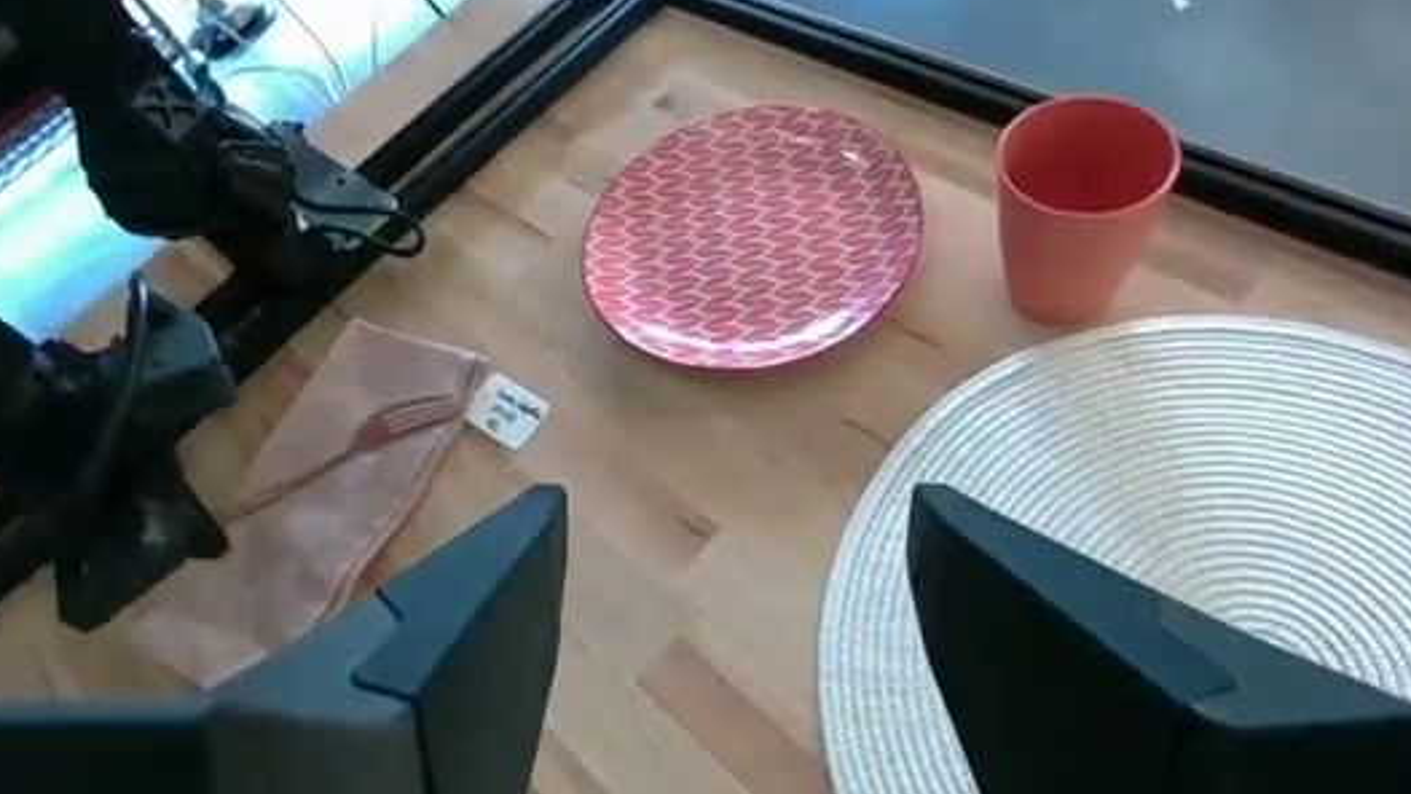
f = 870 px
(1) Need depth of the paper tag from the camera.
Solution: 534 millimeters.
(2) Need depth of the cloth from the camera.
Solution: 537 millimeters.
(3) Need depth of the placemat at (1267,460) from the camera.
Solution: 408 millimeters.
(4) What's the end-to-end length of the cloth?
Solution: 239 millimeters.
